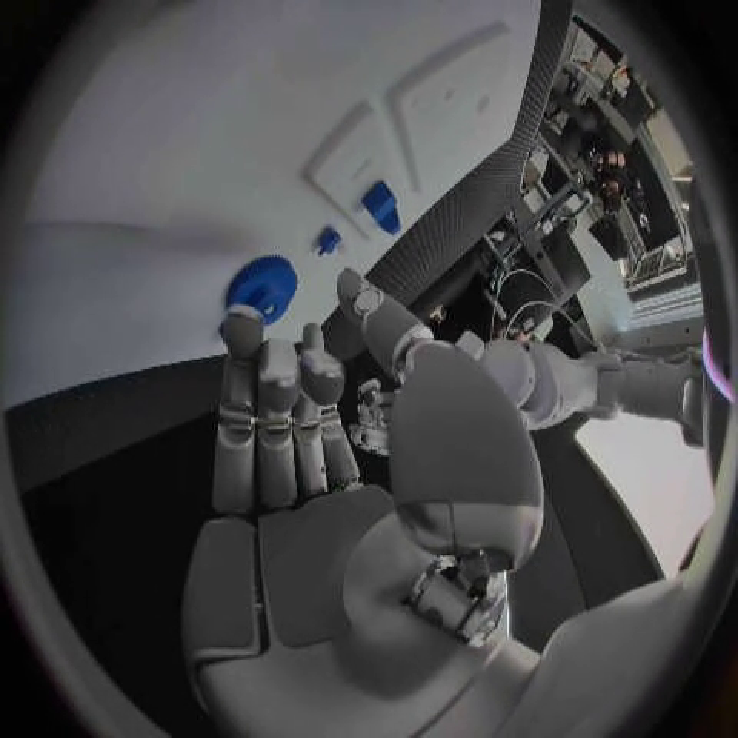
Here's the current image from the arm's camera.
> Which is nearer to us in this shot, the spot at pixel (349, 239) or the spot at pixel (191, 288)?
The spot at pixel (191, 288) is nearer the lens.
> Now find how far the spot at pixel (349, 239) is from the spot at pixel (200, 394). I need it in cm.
Somewhere around 23.2 cm.
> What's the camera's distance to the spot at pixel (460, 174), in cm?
It's roughly 19.3 cm from the lens.
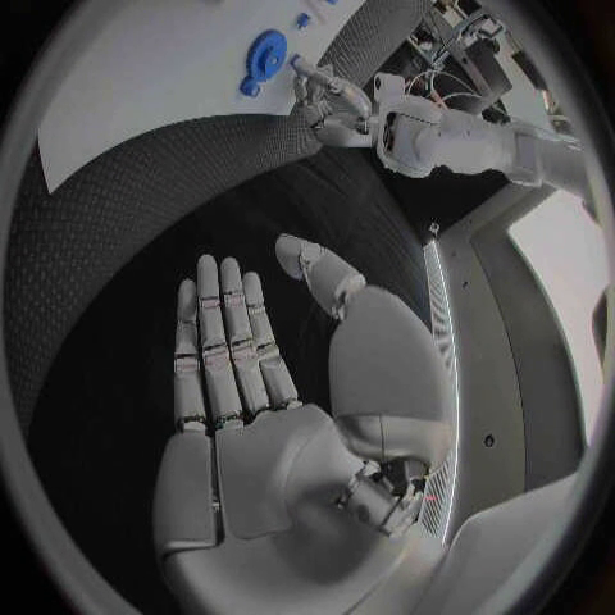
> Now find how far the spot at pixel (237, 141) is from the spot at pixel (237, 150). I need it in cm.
Somewhere around 1.9 cm.
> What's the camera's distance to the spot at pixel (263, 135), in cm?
It's roughly 27.7 cm from the lens.
